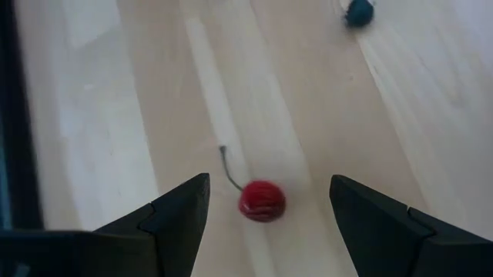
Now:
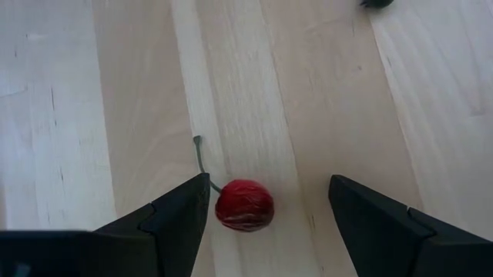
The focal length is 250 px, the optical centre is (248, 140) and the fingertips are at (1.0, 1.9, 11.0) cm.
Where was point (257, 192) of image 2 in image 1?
[270, 190]
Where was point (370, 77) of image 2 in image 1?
[361, 84]
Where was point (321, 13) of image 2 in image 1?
[313, 36]
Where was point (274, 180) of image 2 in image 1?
[288, 179]
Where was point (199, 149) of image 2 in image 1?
[225, 156]
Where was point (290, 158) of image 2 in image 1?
[300, 159]
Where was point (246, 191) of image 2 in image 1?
[261, 190]
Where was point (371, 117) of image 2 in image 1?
[366, 119]
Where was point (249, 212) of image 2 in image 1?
[265, 206]
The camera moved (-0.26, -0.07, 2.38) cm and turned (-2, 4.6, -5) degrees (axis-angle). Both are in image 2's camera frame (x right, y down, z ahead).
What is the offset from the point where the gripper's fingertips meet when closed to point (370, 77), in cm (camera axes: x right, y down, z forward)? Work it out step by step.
In image 1: (361, 84)
Lens distortion: small
Corrected for the turn = (361, 84) rotated by (2, -4.6, 5) degrees = (343, 86)
Parallax in x = 343 − 370 = -27 px
Pixels from centre = 343 − 248 = 95 px
Depth = (focal length × move right − pixels from centre × move ahead) ÷ parallax = (250 × (-0.26) − 95 × 2.38) ÷ (-27) = (-65 − 226.1) ÷ (-27) = -291.1 ÷ (-27) = 10.8 cm
Right of the camera = (x − centre x) × depth ÷ focal length = (370 − 248) × 10.8 ÷ 250 = 5.3 cm
Down from the camera = (y − centre y) × depth ÷ focal length = (77 − 140) × 10.8 ÷ 250 = -2.7 cm
Offset = (right, down, depth) − fingertips = (5.3, -2.7, 10.8) − (1.0, 1.9, 11.0) = (4.3, -4.6, -0.2) cm
Between the fingers? no
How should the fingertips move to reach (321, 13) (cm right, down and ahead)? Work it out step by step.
In image 1: (313, 36)
Lens distortion: small
Corrected for the turn = (313, 36) rotated by (2, -4.6, 5) degrees = (302, 33)
Parallax in y = 33 − 13 = 20 px
Pixels from centre = 33 − 140 = -107 px
Depth = (focal length × move down − pixels from centre × move ahead) ÷ parallax = (250 × (-0.07) − (-107) × 2.38) ÷ 20 = (-17.5 − (-254.66)) ÷ 20 = 237.16 ÷ 20 = 11.9 cm
Right of the camera = (x − centre x) × depth ÷ focal length = (321 − 248) × 11.9 ÷ 250 = 3.5 cm
Down from the camera = (y − centre y) × depth ÷ focal length = (13 − 140) × 11.9 ÷ 250 = -6.0 cm
Offset = (right, down, depth) − fingertips = (3.5, -6.0, 11.9) − (1.0, 1.9, 11.0) = (2.5, -7.9, 0.9) cm
Between the fingers? no
